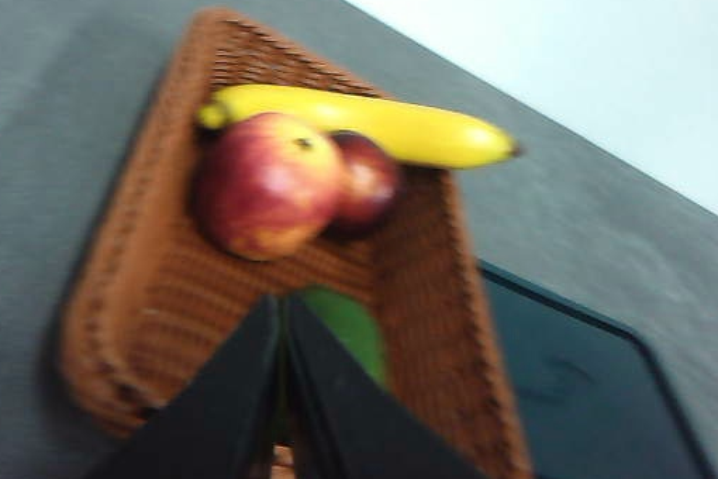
Q1. The brown wicker basket at (x=156, y=299) would fall on which page of a book spread, left or right, if the image is printed mirrored?
A1. right

Q2. If I slice the image with a vertical cut through the gripper, which piece, right or left, would contain the banana at (x=420, y=134)?
A2. right

